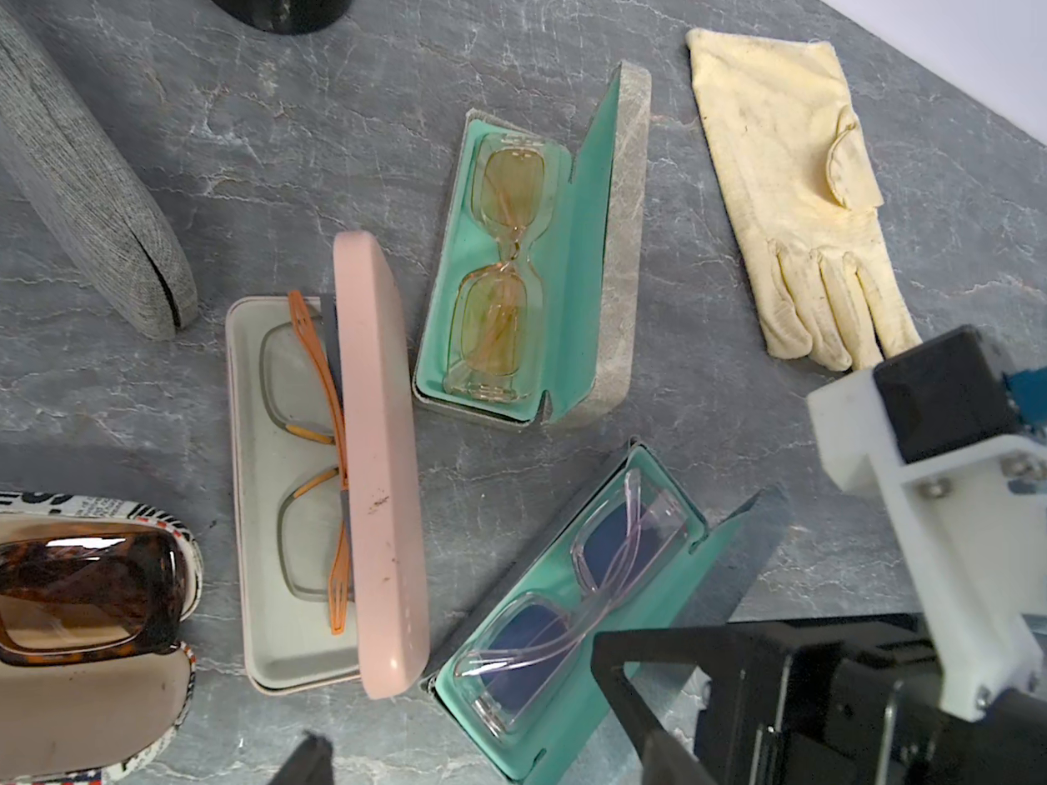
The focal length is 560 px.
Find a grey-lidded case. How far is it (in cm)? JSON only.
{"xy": [618, 241], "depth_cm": 24.3}
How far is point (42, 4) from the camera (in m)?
0.27
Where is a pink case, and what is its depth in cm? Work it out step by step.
Position in the image: (373, 458)
Opposite edges: (358, 232), (399, 693)
Span in the image = sqrt((399 - 358)^2 + (693 - 232)^2) = 463 px
Real span ≈ 15.7 cm
Distance = focal length * real span / span in the image = 560 * 15.7 / 463 = 19.0 cm
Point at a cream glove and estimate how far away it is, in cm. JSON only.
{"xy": [794, 199], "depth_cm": 38.7}
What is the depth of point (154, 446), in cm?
25.2
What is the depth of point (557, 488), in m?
0.30
